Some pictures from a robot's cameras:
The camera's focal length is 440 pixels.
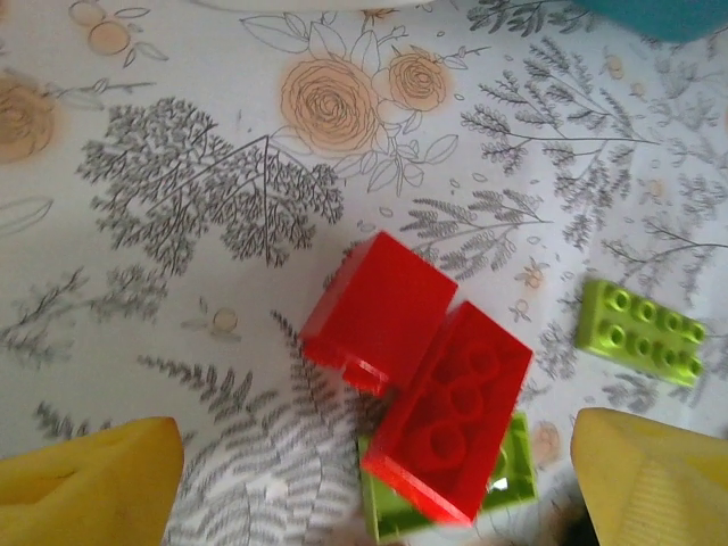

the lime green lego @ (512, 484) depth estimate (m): 0.161
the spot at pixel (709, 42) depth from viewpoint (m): 0.263
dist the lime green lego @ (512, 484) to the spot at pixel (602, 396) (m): 0.066
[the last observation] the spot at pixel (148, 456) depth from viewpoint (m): 0.083
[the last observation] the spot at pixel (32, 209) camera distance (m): 0.133
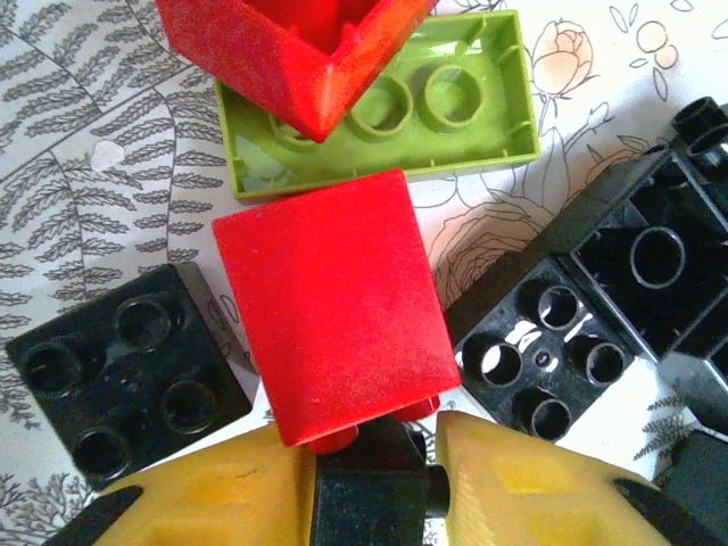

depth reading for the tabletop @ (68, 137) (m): 0.092
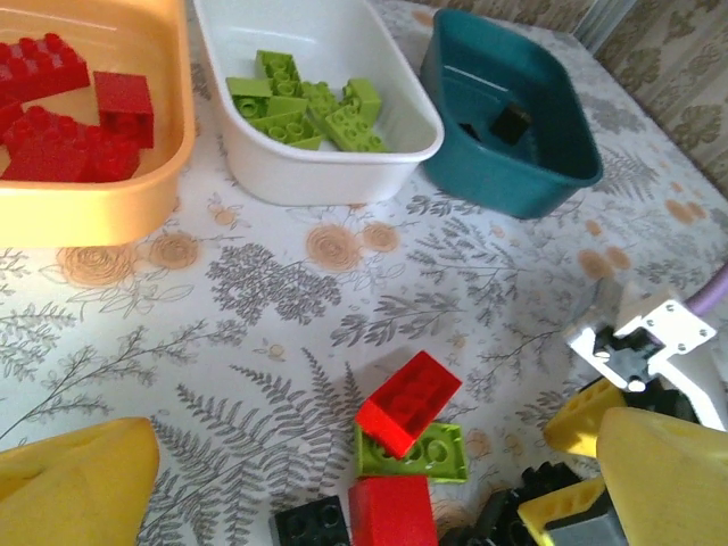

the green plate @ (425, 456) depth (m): 0.248
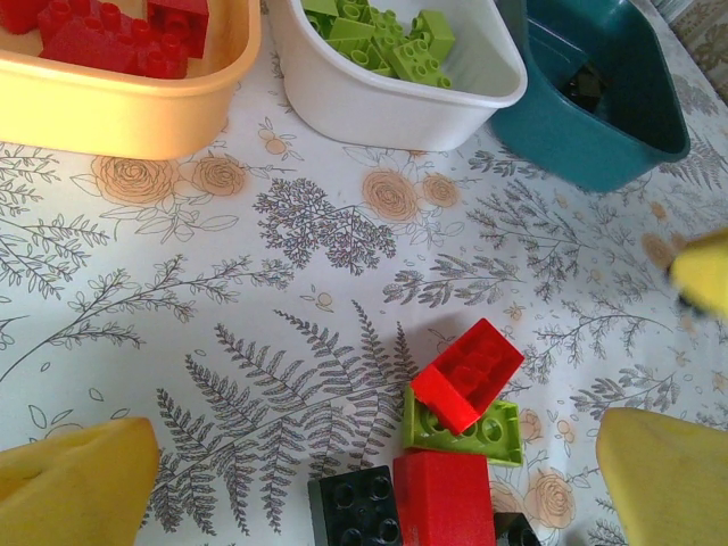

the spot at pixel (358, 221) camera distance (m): 0.269
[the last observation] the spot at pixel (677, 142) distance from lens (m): 0.354
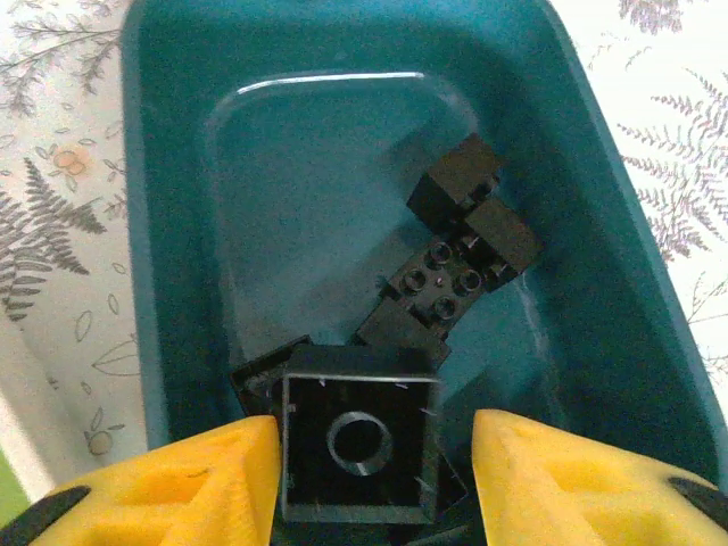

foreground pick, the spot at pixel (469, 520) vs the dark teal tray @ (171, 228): dark teal tray @ (171, 228)
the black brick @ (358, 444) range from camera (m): 0.093
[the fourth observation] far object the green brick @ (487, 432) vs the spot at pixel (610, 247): spot at pixel (610, 247)
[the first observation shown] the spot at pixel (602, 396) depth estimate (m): 0.196
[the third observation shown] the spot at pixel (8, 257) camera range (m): 0.239
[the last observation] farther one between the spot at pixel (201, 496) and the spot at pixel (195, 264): spot at pixel (195, 264)
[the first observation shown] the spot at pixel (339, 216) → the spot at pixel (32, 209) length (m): 0.097
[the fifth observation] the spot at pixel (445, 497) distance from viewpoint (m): 0.158
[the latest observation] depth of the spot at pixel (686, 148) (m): 0.255
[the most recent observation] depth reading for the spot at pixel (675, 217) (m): 0.239
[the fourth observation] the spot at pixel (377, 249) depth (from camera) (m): 0.265
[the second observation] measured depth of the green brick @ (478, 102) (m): 0.093
